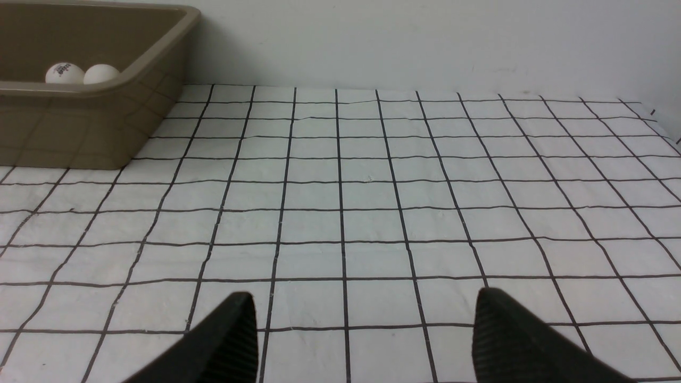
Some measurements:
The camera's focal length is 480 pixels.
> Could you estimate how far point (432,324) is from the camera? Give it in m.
0.300
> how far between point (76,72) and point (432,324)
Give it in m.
0.457
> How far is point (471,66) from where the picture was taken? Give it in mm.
558
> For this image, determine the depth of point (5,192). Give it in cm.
39.7
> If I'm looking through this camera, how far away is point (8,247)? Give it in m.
0.344
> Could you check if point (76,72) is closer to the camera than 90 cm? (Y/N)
Y
